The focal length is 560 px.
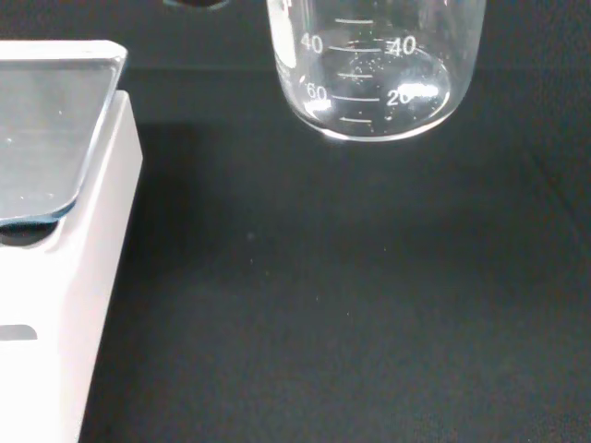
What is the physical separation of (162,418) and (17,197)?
0.108 metres

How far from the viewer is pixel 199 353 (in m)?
0.261

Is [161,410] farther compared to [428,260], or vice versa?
[428,260]

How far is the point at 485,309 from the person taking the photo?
0.940 feet

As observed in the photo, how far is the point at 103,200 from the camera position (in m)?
0.269

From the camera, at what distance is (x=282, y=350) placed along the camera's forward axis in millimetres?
264

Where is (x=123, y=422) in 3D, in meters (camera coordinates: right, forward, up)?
(-0.072, 0.235, -0.083)

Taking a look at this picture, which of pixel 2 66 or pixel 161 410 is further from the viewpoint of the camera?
pixel 2 66

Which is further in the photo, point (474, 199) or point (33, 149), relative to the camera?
point (474, 199)

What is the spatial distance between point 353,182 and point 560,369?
6.42 inches

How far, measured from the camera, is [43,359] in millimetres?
206

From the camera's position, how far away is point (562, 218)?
0.343 metres

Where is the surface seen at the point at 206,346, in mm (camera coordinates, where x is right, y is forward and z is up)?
(-43, 264, -58)

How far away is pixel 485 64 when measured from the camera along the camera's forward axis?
50.0 centimetres

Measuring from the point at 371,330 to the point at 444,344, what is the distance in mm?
35

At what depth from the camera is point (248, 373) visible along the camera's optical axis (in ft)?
0.833

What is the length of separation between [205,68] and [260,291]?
0.257 m

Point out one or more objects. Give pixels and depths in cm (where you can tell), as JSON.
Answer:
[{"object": "balance", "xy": [54, 230], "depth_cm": 22.6}, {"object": "beaker", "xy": [375, 69]}]
